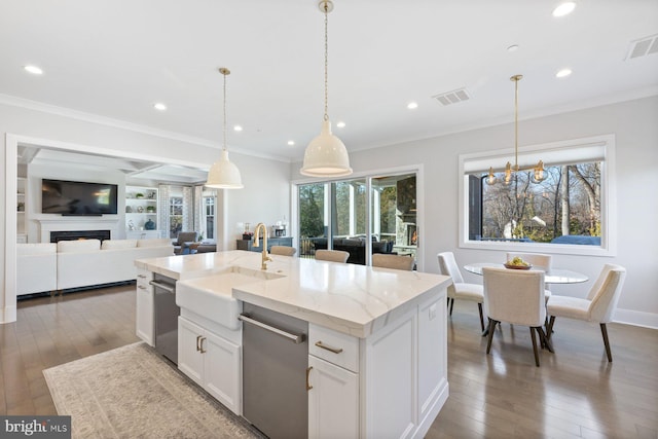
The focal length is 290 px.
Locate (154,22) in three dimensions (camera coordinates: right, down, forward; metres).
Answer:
(-1.34, -1.51, 2.22)

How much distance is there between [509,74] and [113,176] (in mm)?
9916

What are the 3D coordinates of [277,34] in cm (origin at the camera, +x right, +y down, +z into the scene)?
(-43, -152, 238)

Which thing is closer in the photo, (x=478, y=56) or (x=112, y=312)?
(x=478, y=56)

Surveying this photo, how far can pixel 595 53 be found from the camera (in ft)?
8.71

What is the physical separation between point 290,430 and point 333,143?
70.3 inches

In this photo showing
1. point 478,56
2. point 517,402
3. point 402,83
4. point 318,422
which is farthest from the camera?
point 402,83

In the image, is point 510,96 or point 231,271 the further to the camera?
point 510,96

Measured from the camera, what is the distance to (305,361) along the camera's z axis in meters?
1.43

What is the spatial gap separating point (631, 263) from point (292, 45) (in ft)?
15.1

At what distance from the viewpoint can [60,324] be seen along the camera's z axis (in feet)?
11.6

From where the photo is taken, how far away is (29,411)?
76.9 inches

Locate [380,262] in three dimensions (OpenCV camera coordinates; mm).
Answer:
(530, 440, 2957)

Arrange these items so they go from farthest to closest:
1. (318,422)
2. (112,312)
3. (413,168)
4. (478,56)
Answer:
(413,168) > (112,312) > (478,56) > (318,422)

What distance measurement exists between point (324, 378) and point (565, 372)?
2.38 metres

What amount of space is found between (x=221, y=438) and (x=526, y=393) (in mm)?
2170

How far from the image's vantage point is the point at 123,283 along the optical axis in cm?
572

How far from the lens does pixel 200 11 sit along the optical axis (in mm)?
2113

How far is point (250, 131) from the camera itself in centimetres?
498

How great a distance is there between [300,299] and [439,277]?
45.5 inches

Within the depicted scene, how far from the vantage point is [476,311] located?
4.12 meters

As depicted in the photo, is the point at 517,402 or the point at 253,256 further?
the point at 253,256

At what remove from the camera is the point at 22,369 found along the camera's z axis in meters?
2.48
